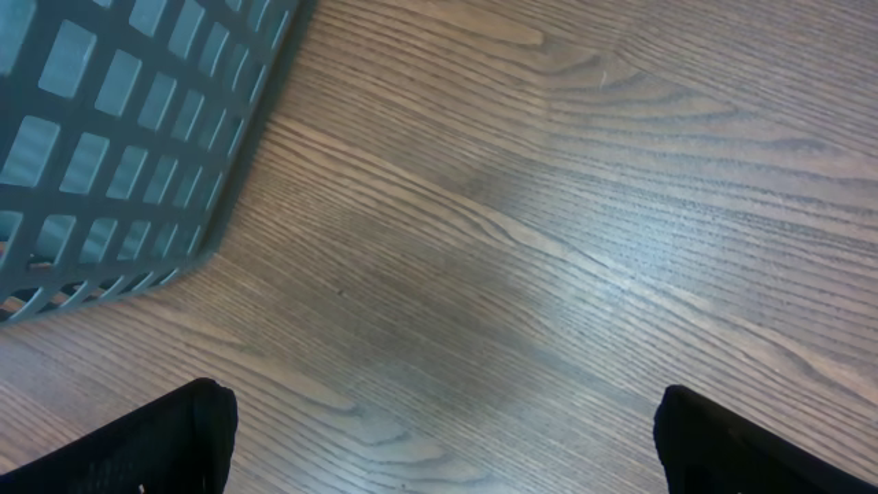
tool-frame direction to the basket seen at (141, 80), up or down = up
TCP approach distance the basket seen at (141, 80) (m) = 0.133
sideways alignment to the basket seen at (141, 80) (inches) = left by 5.1
